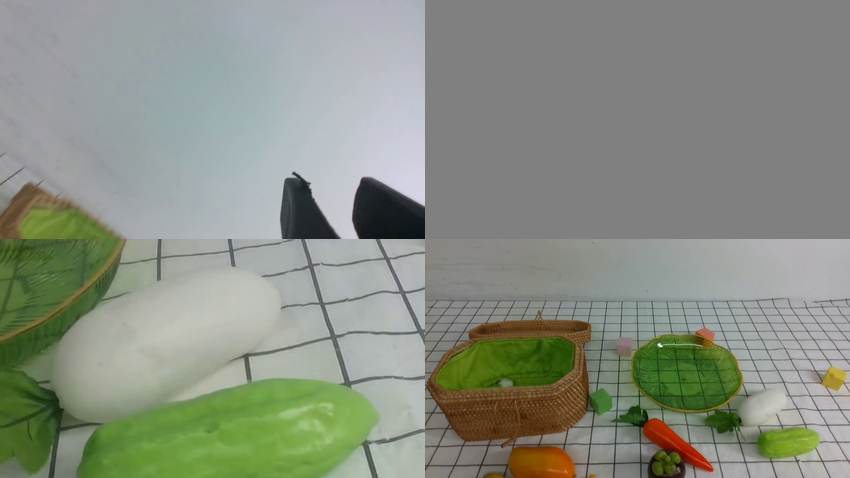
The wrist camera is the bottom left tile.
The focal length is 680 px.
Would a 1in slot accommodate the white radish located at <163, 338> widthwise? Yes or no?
no
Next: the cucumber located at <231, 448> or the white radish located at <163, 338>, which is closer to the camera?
I'd say the cucumber.
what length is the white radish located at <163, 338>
Approximately 4.9in.
